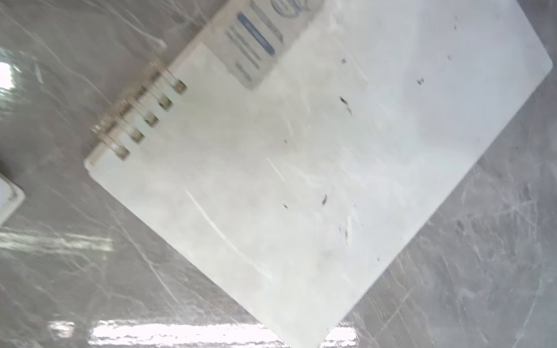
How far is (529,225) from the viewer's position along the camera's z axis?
242 millimetres

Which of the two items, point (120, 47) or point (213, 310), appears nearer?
point (120, 47)

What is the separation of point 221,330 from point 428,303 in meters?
0.13

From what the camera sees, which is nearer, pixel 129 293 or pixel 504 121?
pixel 129 293

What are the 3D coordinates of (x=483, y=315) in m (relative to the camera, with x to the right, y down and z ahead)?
(0.135, 0.088, 0.240)

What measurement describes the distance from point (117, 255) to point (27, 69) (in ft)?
0.29

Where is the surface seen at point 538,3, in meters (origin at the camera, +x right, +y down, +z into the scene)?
(0.153, -0.094, 0.227)

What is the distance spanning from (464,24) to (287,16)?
104 millimetres

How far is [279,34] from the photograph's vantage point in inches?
7.40

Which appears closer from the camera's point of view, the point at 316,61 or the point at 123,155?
the point at 123,155

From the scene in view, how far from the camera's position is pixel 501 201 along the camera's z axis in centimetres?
23.4

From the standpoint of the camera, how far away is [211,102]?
18.2 cm

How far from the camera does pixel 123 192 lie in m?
0.17

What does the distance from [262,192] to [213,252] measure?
0.04 metres

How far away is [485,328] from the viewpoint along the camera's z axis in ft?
0.79

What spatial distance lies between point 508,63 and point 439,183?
0.08 meters

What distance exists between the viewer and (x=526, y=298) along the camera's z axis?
0.25 meters

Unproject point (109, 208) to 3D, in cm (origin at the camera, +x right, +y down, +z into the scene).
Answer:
(-8.2, 1.6, 17.4)

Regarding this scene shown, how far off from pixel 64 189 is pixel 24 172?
0.69 inches

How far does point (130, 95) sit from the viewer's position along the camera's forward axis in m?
0.17

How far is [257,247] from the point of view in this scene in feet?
0.64
